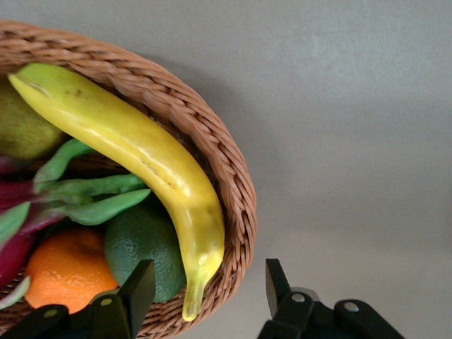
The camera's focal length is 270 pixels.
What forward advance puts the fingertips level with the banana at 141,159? 2.8 cm along the approach axis.
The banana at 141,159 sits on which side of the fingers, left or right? That's left.
